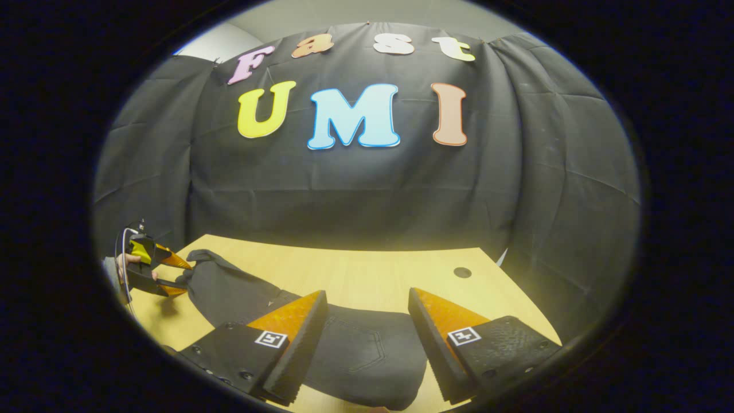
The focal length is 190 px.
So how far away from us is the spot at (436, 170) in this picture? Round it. Around 64 cm
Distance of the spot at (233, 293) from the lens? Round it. Around 29 cm
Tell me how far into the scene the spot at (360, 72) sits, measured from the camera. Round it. Around 55 cm
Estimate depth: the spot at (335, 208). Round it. Around 68 cm
